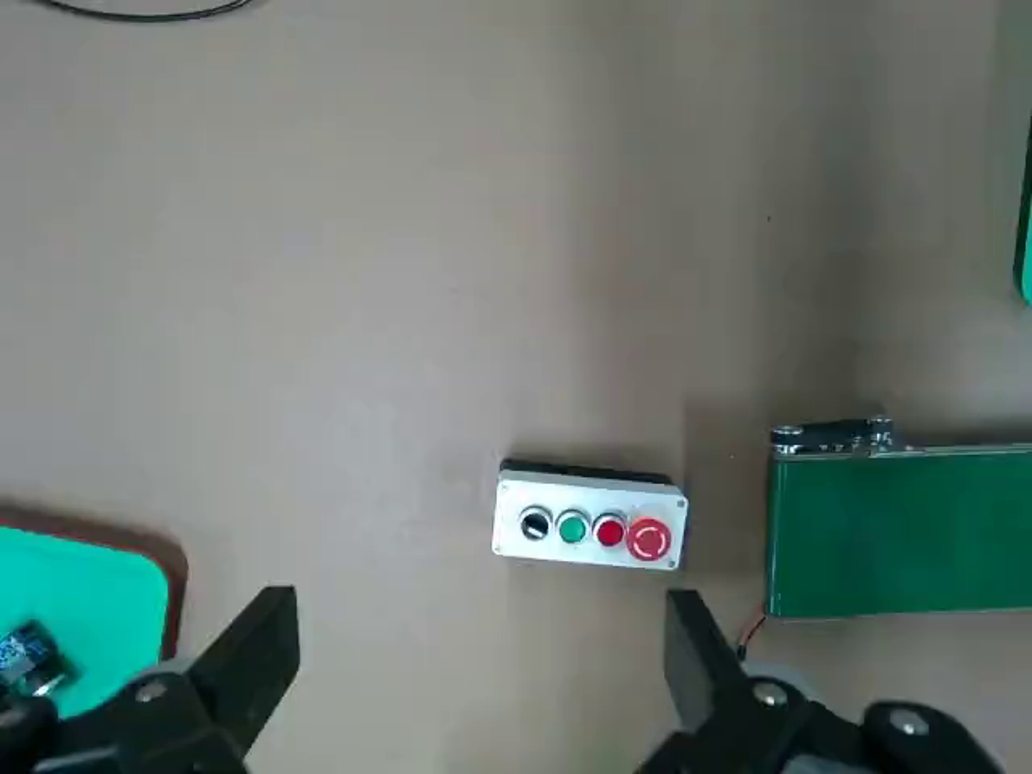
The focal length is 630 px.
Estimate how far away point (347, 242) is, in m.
0.580
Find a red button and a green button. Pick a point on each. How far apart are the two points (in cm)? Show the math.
Red button: at (650, 536), depth ≈ 54.1 cm
Green button: at (571, 524), depth ≈ 54.8 cm
Difference in the image plane ≈ 6.8 cm
Depth difference = 54.8 − 54.1 = 0.7 cm
Straight-line distance = √(difference in the image plane² + depth difference²) = √(6.8² + 0.7²) = 6.8 cm
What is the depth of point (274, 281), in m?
0.585
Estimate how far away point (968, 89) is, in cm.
56.5
